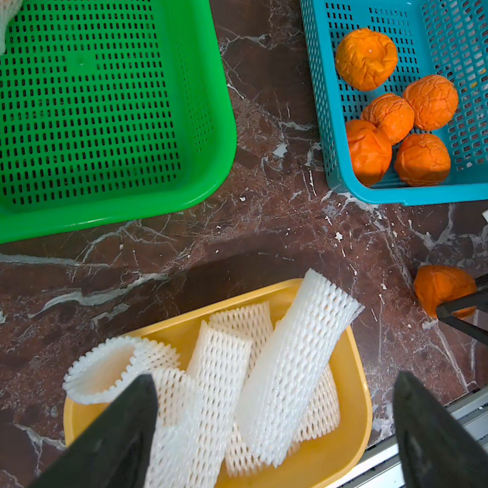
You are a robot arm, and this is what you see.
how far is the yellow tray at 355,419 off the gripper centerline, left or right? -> 7.7 centimeters to the right.
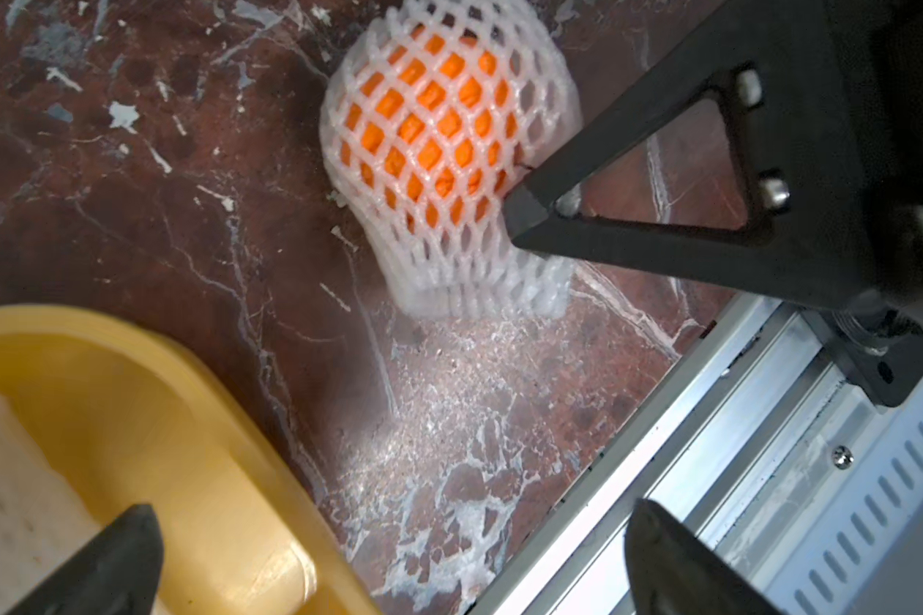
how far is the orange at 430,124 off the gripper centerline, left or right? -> 1.2 centimeters to the right.
